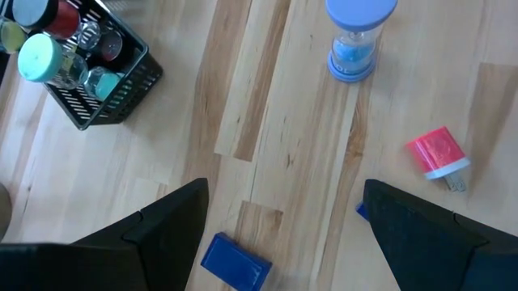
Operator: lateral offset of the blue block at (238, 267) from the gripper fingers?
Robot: 3.2 centimetres left
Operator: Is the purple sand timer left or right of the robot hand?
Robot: right
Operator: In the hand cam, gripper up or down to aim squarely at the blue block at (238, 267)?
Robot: down
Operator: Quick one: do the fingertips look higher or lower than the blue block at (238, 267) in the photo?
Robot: higher
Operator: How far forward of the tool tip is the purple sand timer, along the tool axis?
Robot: 8.4 centimetres
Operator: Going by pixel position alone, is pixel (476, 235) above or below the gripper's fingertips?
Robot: below
